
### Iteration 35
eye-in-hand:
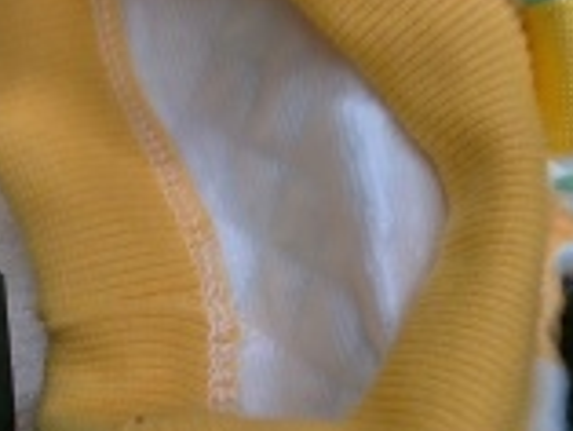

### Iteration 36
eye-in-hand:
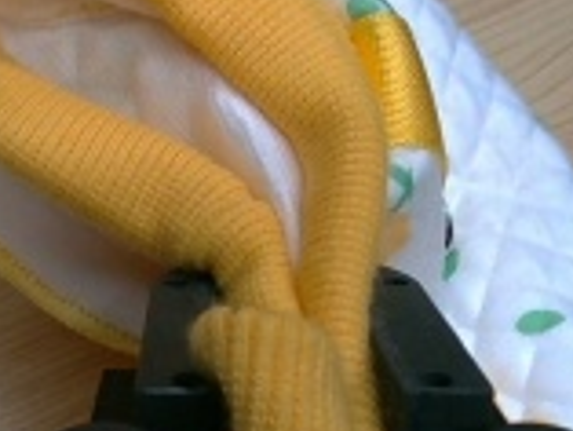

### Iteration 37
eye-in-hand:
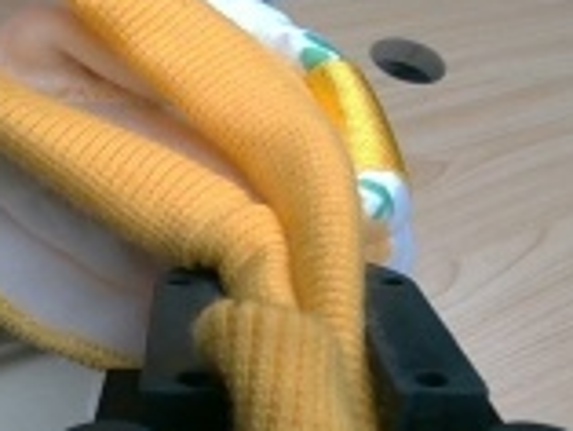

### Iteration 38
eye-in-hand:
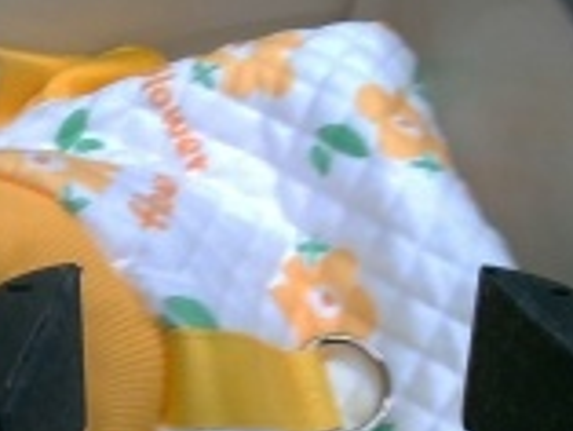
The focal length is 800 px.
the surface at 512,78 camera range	20.1 centimetres
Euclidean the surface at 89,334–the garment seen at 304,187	7.2 centimetres
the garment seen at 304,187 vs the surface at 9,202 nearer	The surface at 9,202
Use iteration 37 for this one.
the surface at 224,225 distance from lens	10.2 centimetres
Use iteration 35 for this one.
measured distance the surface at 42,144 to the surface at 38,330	2.9 centimetres
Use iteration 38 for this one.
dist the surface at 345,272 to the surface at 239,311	3.3 centimetres
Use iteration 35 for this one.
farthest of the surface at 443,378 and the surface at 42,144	The surface at 42,144
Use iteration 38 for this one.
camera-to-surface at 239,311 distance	17.3 centimetres
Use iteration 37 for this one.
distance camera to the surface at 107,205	10.5 centimetres
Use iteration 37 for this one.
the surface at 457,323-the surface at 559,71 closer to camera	The surface at 457,323
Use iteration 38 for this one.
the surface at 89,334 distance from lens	15.1 centimetres
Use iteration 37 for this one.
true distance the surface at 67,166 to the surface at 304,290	3.6 centimetres
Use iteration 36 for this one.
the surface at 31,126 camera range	9.1 centimetres
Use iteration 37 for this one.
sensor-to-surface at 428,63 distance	52.8 centimetres
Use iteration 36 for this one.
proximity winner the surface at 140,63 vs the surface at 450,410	The surface at 450,410
